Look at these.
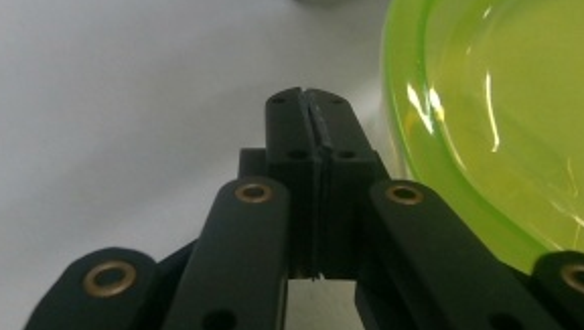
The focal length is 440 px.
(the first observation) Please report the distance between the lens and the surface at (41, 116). About 12.2 cm
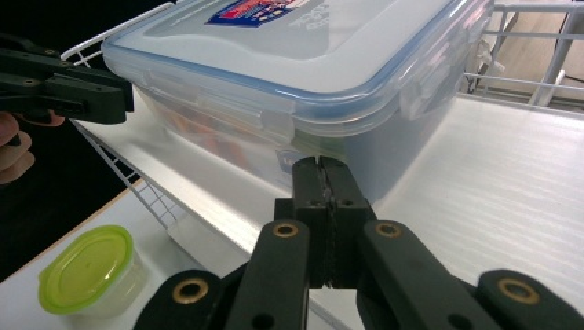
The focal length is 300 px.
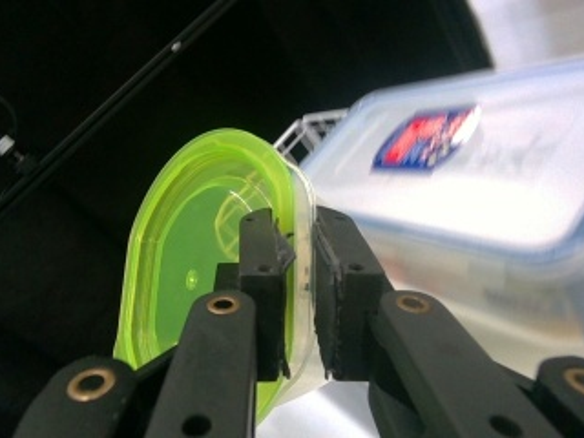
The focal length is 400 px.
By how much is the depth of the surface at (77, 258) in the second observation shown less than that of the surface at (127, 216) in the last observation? 82.6 cm
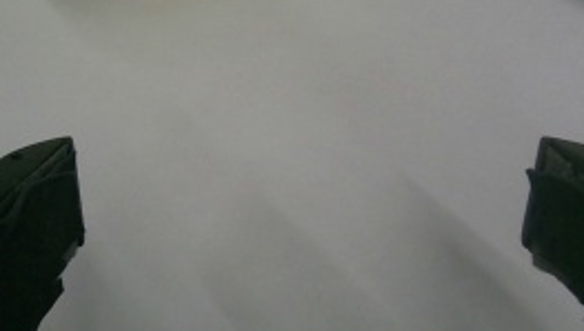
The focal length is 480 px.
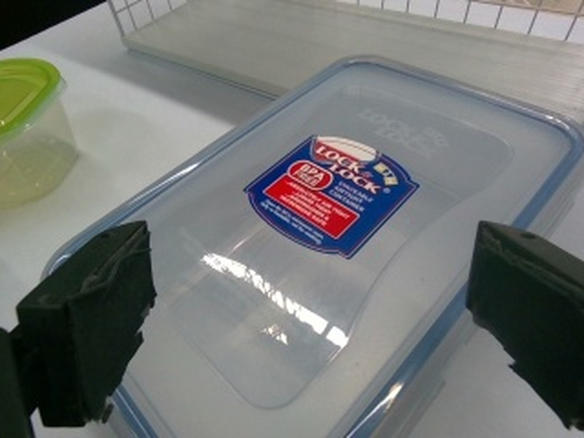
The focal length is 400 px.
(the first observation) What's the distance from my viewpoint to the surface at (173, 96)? About 13.3 cm
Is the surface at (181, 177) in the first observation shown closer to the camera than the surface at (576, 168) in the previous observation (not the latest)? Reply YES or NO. NO
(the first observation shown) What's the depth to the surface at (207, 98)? About 13.5 cm
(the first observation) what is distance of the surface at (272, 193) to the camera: About 7.5 cm
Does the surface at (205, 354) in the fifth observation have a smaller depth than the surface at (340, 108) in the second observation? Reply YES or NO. NO
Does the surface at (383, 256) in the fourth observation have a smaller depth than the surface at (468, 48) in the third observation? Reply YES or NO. YES
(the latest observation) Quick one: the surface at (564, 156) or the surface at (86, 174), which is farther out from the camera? The surface at (86, 174)
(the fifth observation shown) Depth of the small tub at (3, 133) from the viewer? About 21.9 cm
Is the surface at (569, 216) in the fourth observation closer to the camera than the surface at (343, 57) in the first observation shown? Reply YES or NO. YES
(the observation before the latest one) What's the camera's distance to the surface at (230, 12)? About 16.2 cm
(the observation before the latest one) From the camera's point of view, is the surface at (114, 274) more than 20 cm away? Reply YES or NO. NO
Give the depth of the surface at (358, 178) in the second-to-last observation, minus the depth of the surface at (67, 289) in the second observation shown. -18.5 cm
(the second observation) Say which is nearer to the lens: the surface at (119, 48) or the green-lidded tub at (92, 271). The surface at (119, 48)
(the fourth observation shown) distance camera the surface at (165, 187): About 13.7 cm
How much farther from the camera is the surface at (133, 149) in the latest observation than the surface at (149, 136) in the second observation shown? 6.9 cm
